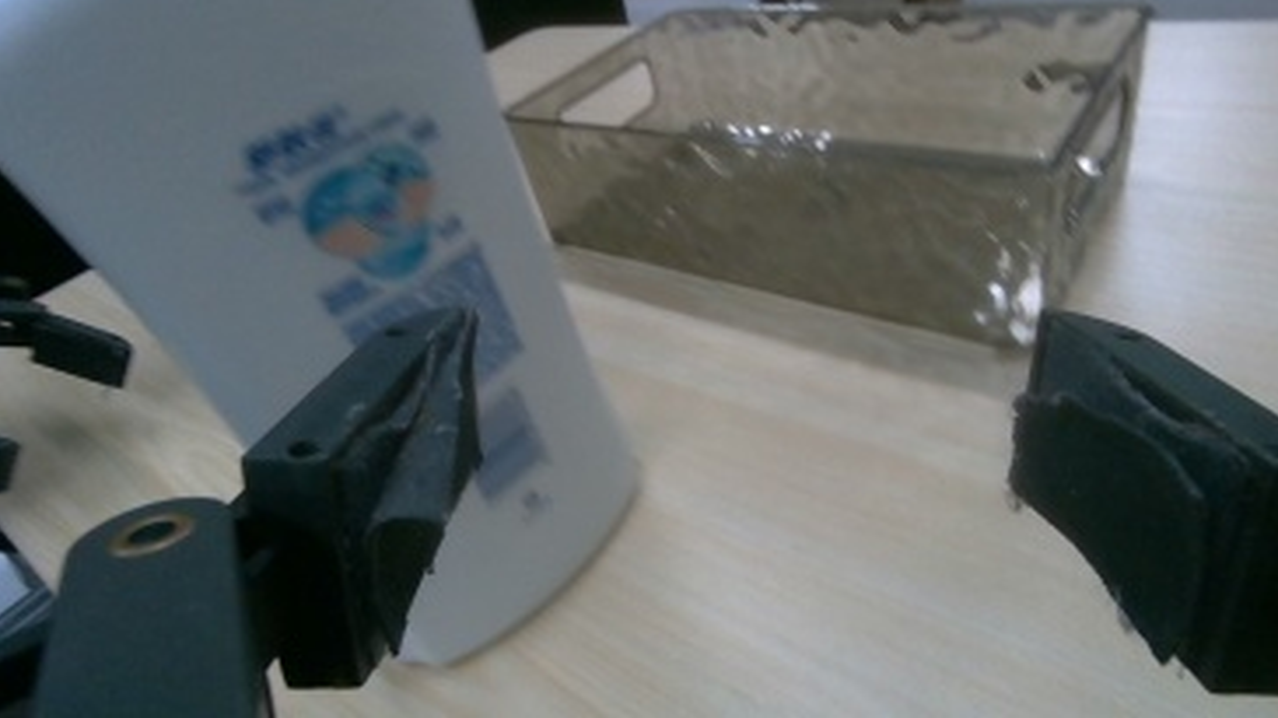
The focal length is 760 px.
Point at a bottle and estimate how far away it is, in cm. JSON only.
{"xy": [211, 75], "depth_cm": 13.6}
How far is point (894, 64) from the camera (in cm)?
40.3
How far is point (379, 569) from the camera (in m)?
0.07
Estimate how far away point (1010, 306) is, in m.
0.27
